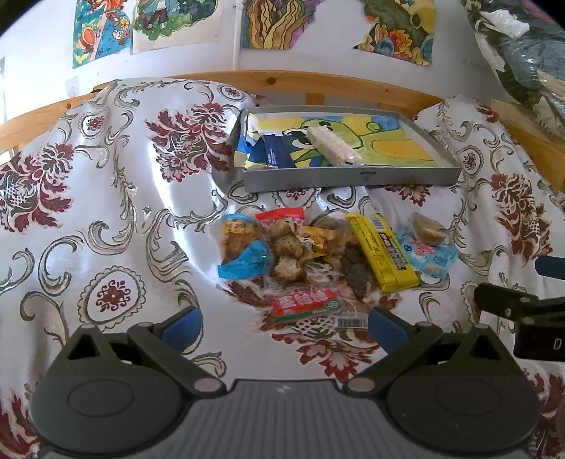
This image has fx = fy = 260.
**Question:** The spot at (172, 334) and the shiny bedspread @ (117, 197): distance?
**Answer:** It comes to 0.261 m.

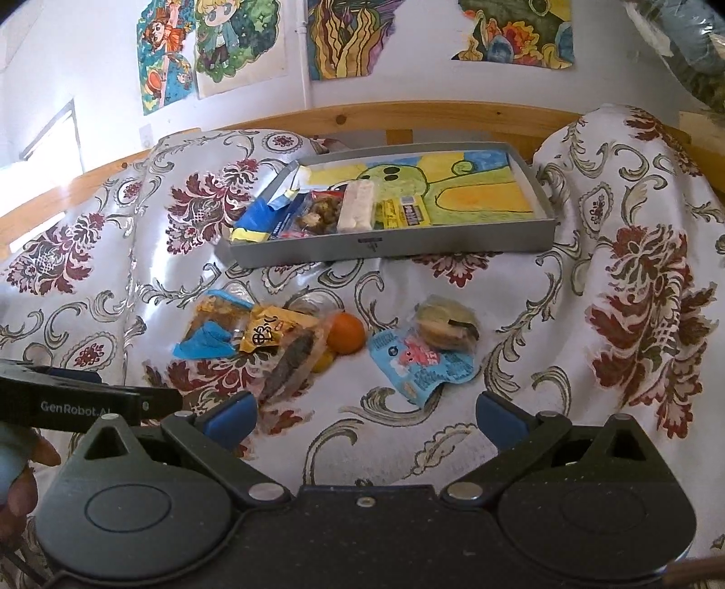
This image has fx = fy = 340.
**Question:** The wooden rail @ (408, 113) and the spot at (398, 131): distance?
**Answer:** It comes to 0.037 m.

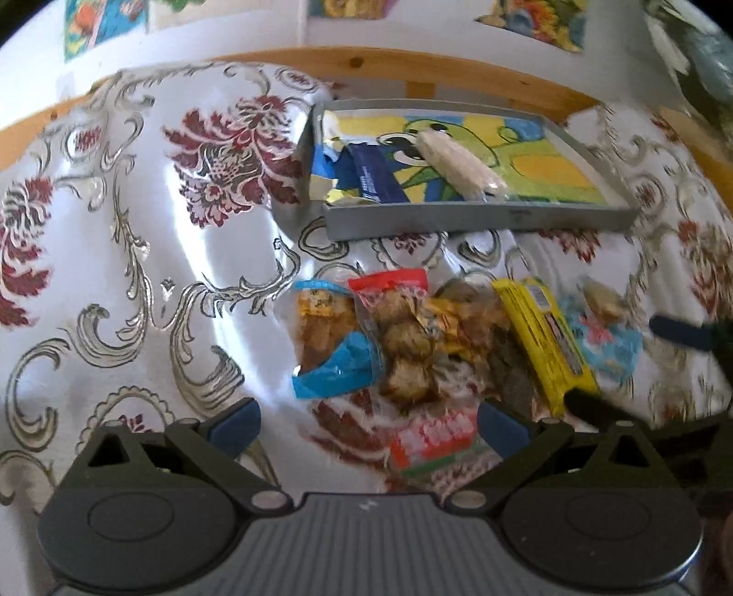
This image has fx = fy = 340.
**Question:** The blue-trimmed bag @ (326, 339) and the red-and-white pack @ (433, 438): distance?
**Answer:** It comes to 0.090 m.

